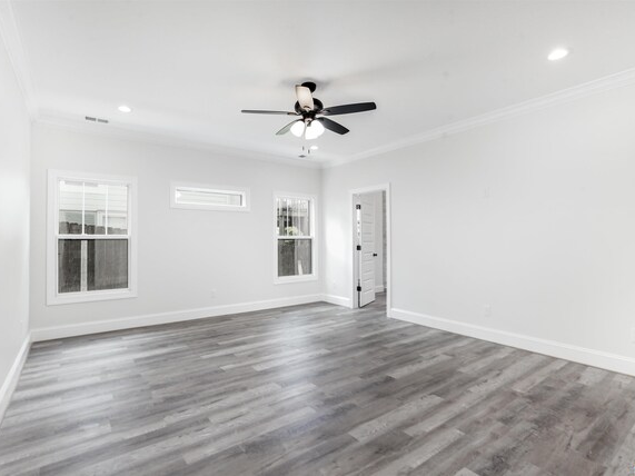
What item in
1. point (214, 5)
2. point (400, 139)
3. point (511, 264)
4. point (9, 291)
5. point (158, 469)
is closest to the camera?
point (158, 469)

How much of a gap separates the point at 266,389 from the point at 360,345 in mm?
1558

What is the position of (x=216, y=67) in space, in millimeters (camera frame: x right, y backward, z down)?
(-922, -3024, -1549)

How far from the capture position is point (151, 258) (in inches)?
195

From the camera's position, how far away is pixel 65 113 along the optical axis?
407 cm

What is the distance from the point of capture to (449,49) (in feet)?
9.21

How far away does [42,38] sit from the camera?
2554 mm

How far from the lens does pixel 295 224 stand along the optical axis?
6.73 meters

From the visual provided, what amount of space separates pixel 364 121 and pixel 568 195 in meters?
2.44

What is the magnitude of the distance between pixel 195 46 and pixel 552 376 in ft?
14.1

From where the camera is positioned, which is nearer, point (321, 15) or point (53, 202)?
point (321, 15)

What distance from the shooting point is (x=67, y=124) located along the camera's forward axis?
430cm

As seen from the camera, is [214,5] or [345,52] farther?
[345,52]

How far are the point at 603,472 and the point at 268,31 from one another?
352 cm

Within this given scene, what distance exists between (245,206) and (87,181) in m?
2.35

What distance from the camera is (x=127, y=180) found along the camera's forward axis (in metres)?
4.77

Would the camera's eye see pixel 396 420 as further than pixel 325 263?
No

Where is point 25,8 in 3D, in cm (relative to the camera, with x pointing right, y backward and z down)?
(-200, -223, -157)

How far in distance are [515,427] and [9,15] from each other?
14.8 ft

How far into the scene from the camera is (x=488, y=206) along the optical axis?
4343 mm

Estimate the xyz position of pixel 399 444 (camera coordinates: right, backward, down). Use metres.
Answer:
(0.52, -2.14, 1.30)

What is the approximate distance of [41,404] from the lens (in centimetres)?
258

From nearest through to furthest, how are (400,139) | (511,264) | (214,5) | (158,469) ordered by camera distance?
(158,469) → (214,5) → (511,264) → (400,139)
